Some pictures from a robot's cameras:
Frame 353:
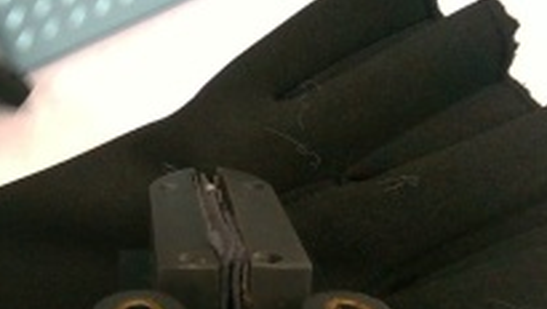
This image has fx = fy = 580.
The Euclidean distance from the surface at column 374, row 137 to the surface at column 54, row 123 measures 15.6 cm.
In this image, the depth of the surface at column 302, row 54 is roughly 27.6 cm.
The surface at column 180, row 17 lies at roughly 32.9 cm from the camera.
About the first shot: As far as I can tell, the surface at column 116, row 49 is 31.5 cm from the camera.
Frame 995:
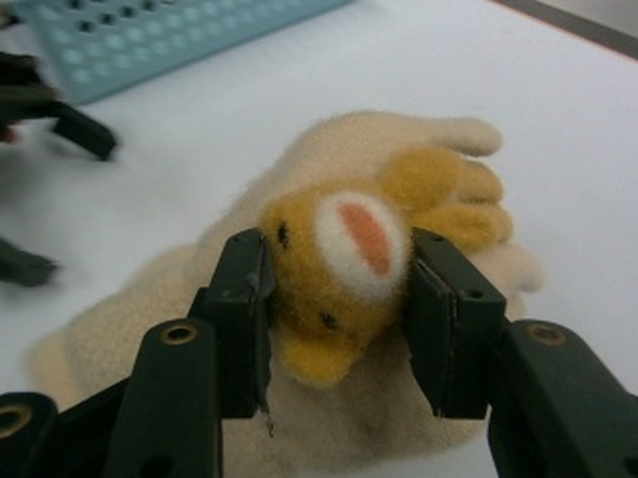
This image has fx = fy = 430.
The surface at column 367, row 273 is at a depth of 8.9 cm.
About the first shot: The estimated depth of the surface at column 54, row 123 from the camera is 28.5 cm.
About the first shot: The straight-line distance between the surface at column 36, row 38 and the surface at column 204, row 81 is 9.1 cm.
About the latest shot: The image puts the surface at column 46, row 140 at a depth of 29.1 cm.
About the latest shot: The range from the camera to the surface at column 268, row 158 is 28.1 cm.
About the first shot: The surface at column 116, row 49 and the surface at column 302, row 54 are 10.7 cm apart.
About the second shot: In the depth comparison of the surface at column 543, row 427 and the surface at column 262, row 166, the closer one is the surface at column 543, row 427.
